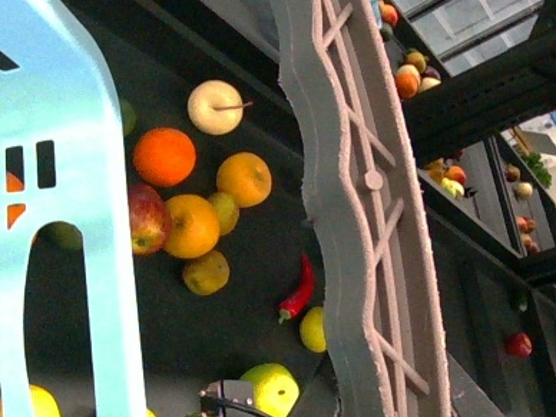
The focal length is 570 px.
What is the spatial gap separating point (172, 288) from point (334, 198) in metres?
0.667

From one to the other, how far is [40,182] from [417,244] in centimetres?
25.1

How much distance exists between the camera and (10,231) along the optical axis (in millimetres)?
268

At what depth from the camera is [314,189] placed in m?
0.084

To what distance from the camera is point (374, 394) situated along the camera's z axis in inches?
2.77

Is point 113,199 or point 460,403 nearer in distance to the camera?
point 460,403

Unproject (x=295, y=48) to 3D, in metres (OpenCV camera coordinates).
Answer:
(0.003, -0.024, 0.089)

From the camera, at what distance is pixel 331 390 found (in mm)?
75

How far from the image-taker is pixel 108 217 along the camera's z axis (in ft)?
0.864

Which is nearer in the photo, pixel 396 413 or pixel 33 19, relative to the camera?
pixel 396 413

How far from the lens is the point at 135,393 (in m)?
0.240

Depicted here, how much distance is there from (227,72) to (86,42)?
665 mm

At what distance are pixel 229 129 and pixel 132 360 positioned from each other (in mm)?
671

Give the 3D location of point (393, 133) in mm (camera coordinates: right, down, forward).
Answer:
(17, -11, 85)

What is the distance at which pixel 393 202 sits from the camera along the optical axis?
83mm

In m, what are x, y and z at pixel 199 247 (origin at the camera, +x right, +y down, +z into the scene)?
(-0.095, 0.049, 0.721)

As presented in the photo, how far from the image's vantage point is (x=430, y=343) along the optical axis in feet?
0.246

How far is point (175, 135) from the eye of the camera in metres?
0.756

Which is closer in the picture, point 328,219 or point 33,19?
point 328,219

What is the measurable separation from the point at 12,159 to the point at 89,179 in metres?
0.086

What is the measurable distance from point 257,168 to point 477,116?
1.716 ft
